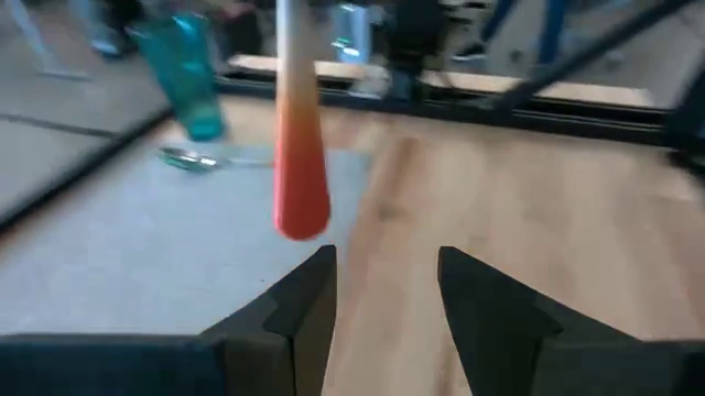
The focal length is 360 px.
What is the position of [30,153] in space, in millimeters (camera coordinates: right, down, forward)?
(-2003, -295, 2174)

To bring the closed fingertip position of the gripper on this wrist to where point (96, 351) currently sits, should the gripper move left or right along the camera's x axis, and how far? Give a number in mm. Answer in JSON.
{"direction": "left", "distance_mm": 35}

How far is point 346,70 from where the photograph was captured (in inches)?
24.81

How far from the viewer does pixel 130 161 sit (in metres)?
0.51

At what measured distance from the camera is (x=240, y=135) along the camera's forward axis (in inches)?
21.21

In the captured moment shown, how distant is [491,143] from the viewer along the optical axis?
49.2 centimetres

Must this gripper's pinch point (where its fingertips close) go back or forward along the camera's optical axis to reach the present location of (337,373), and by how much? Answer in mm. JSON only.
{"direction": "forward", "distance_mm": 160}

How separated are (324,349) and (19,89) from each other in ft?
13.25

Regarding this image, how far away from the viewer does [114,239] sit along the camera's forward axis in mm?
391

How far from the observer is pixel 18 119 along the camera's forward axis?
253.9 cm

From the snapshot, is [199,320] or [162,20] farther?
[162,20]

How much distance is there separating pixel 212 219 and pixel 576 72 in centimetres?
49.1

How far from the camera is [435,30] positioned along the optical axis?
0.46 metres

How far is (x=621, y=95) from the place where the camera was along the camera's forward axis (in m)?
0.55

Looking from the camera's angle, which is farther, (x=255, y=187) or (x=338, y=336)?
(x=255, y=187)

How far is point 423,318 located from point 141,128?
511 millimetres

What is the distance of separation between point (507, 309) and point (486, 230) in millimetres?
322

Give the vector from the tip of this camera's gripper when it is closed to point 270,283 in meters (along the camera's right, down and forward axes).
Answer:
(-0.089, 0.058, 0.223)

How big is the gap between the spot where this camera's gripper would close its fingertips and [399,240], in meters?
0.26

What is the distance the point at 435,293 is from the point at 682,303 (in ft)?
0.67

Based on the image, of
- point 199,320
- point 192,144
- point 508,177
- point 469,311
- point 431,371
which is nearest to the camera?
point 469,311

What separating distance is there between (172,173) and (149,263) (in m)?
0.16

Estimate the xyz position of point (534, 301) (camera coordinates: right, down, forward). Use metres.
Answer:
(0.036, 0.020, 0.070)

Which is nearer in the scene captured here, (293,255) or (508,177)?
(293,255)

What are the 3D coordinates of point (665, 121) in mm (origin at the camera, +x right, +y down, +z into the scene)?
(402, -103, 456)

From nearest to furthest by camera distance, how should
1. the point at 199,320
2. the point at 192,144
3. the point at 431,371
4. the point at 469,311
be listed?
the point at 469,311, the point at 431,371, the point at 199,320, the point at 192,144

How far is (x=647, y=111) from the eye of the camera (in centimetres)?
48.3
